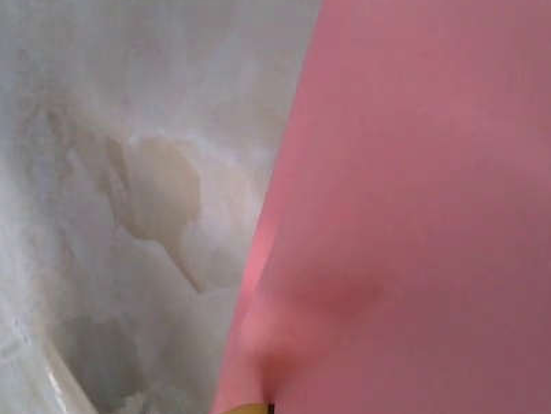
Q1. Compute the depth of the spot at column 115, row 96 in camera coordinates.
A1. 12.2 cm

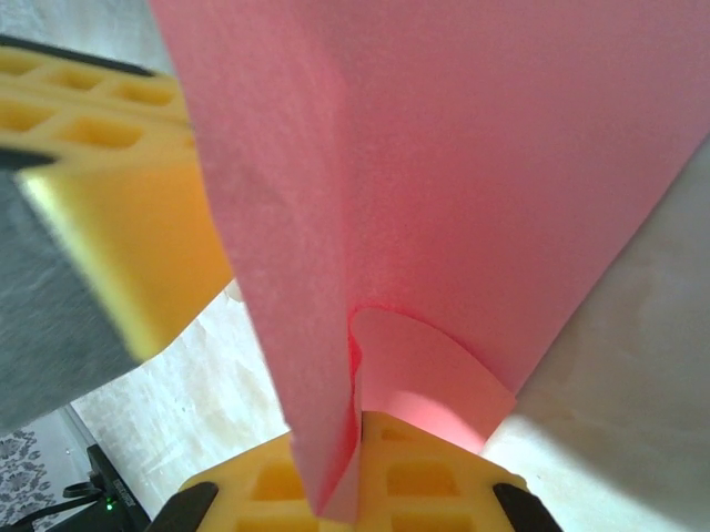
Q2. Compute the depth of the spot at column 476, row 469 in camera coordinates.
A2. 6.6 cm

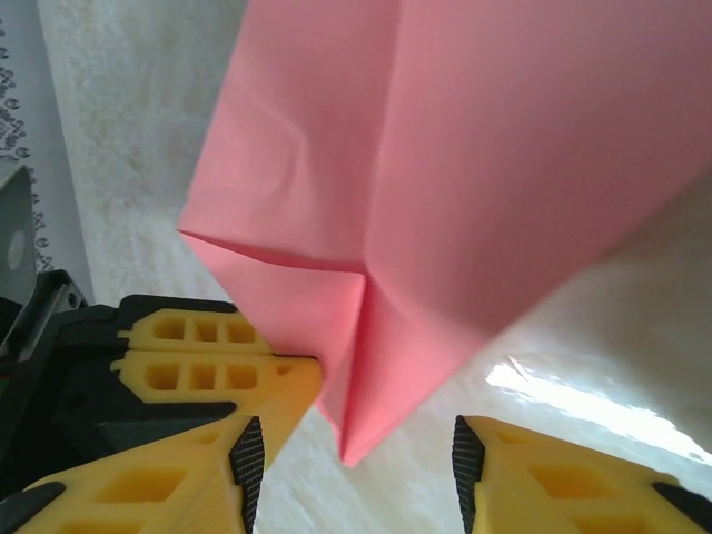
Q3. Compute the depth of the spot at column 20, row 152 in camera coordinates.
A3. 56.0 cm

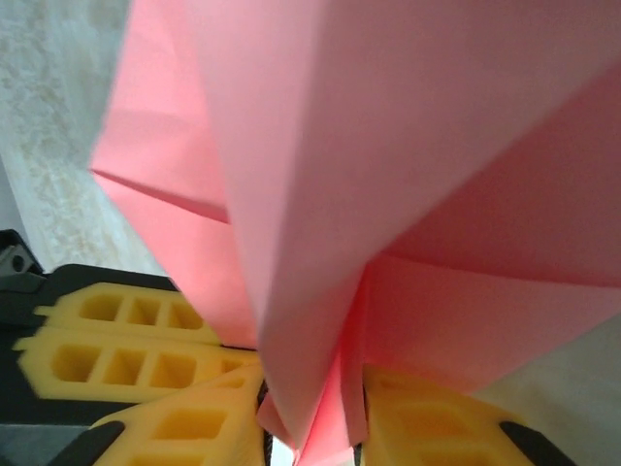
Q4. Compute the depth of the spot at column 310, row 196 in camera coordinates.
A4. 6.1 cm

